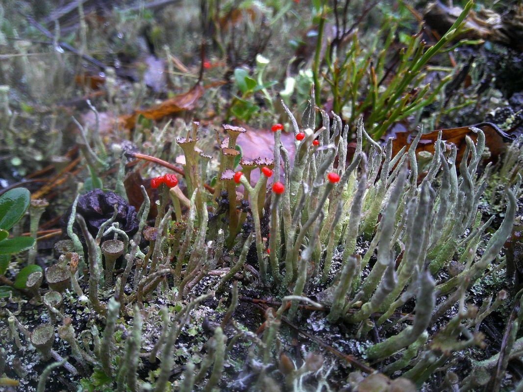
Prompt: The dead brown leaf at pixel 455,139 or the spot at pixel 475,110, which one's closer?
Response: The dead brown leaf at pixel 455,139

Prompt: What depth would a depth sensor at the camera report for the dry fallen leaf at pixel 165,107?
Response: Around 0.171 metres

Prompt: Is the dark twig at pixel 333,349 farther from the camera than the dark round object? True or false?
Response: False

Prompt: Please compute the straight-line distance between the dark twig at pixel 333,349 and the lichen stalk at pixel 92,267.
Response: Around 0.046 metres

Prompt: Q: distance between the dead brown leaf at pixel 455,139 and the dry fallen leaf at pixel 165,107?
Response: Around 0.095 metres

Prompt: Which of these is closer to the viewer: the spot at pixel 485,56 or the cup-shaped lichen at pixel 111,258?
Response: The cup-shaped lichen at pixel 111,258

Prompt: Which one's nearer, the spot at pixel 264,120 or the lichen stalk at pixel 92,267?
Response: The lichen stalk at pixel 92,267

